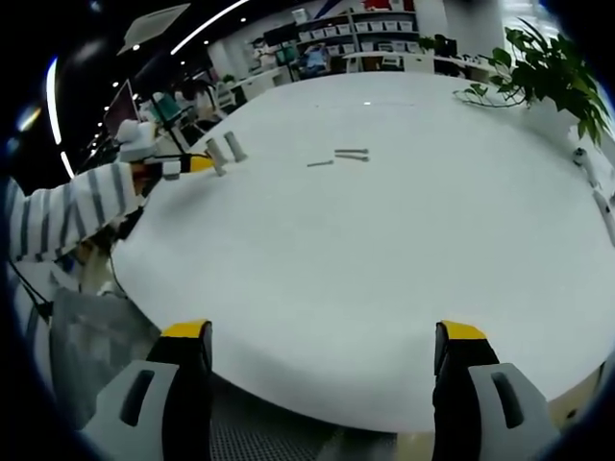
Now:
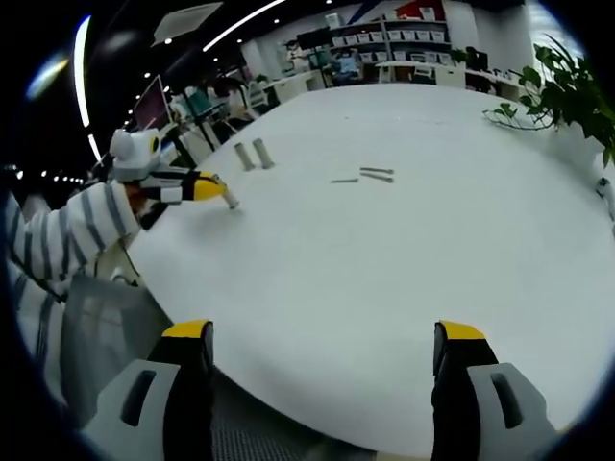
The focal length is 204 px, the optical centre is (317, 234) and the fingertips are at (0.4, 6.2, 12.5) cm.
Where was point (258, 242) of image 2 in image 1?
[239, 232]
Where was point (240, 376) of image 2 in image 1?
[237, 377]
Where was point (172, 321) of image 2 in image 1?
[159, 328]
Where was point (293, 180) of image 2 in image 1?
[268, 168]
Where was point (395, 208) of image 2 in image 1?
[374, 186]
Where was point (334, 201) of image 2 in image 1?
[312, 184]
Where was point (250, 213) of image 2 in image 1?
[229, 205]
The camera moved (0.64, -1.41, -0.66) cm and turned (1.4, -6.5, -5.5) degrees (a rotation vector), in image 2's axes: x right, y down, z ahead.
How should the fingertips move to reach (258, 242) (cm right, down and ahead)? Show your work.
In image 1: (239, 232)
Lens distortion: too large to triangulate
Depth by eye ≈ 25.9 cm
Right of the camera ≈ -7.8 cm
Down from the camera ≈ 1.0 cm
From the fingertips = (right, down, depth) - fingertips = (-7.8, 1.0, 25.9) - (0.4, 6.2, 12.5) = (-8.2, -5.2, 13.4) cm
Between the fingers? no
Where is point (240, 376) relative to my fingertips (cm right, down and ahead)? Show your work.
In image 1: (237, 377)
Lens distortion: too large to triangulate
Depth by eye ≈ 15.0 cm
Right of the camera ≈ -7.3 cm
Down from the camera ≈ 13.5 cm
From the fingertips = (right, down, depth) - fingertips = (-7.3, 13.5, 15.0) - (0.4, 6.2, 12.5) = (-7.7, 7.3, 2.5) cm
Between the fingers? no
